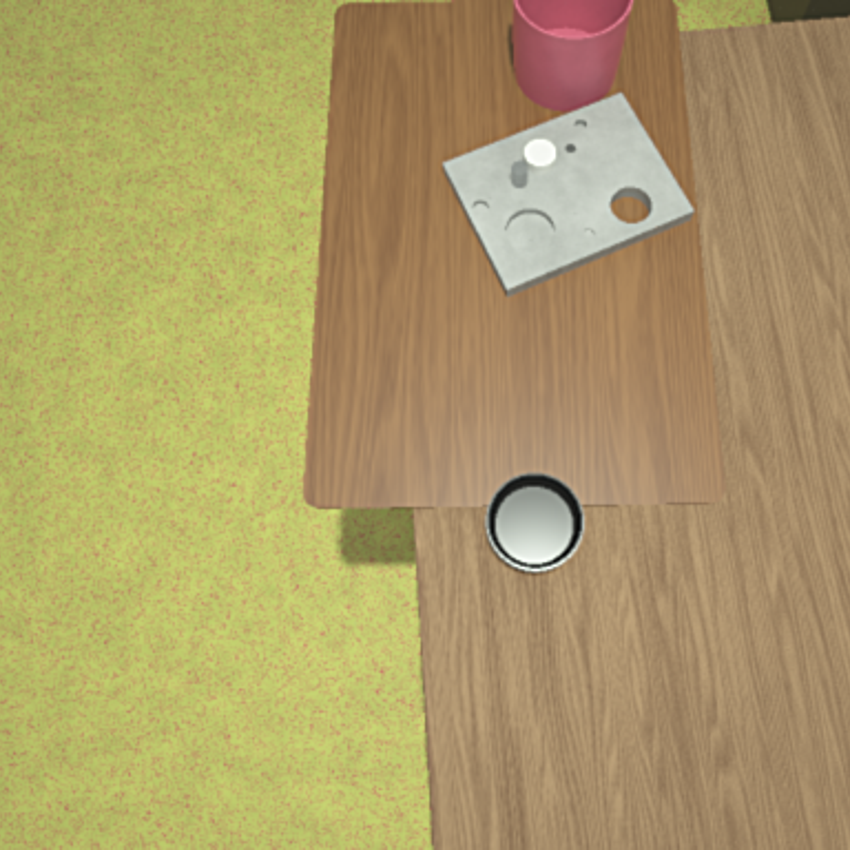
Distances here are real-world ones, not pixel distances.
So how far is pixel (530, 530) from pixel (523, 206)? 33 centimeters
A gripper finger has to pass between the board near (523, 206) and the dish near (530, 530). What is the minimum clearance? 19 centimeters
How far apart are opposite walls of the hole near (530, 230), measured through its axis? 5 centimeters
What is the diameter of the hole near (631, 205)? 4 centimeters
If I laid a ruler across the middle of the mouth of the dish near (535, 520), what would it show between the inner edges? 8 centimeters
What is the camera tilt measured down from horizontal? 72°
